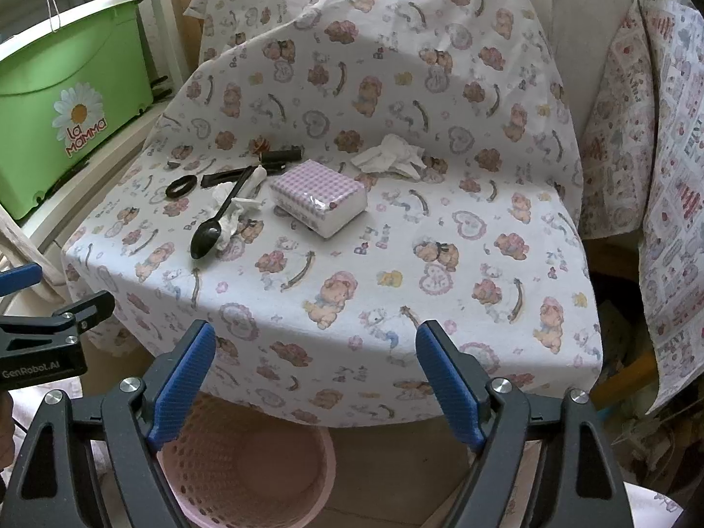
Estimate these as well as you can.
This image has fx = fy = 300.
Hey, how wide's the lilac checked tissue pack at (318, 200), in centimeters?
5.4 cm

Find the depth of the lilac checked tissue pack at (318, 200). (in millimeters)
236 mm

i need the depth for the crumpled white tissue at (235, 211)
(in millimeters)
266 mm

